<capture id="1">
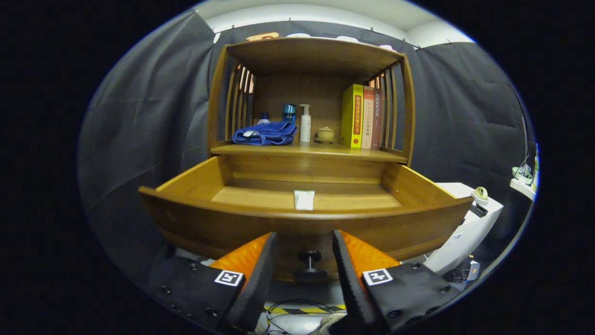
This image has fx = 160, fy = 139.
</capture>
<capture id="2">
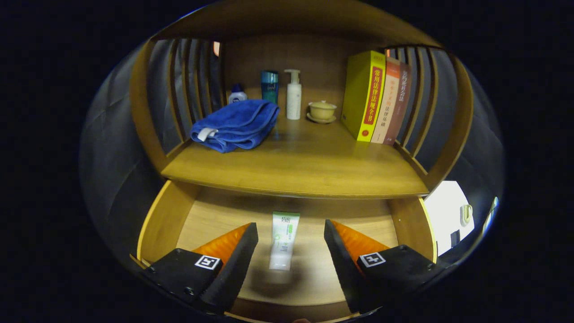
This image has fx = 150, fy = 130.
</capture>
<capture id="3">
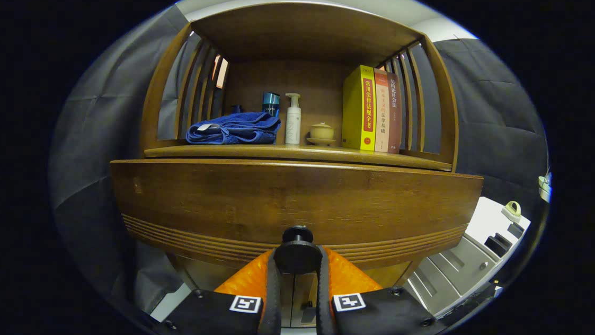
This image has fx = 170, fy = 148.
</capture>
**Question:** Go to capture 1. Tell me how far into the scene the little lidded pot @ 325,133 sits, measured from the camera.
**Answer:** ~64.8 cm.

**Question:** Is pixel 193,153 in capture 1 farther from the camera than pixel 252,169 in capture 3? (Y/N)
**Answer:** Y.

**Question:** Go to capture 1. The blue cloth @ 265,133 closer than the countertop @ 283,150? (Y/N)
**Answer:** N.

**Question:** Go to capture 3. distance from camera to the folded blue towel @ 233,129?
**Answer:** ~30.6 cm.

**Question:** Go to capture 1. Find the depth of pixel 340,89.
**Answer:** ~66.0 cm.

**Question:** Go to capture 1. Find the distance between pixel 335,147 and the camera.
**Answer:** ~52.8 cm.

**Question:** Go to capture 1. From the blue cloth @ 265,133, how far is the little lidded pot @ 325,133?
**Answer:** ~27.8 cm.

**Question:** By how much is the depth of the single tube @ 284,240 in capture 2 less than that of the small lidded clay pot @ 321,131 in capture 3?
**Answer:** 25.1 cm.

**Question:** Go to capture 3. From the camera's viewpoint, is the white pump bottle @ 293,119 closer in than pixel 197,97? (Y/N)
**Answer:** N.

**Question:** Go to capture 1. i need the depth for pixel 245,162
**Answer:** ~50.4 cm.

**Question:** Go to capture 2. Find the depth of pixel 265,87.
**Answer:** ~37.2 cm.

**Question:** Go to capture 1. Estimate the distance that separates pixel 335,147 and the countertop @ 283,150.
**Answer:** ~20.4 cm.

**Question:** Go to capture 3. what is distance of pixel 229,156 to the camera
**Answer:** ~22.2 cm.

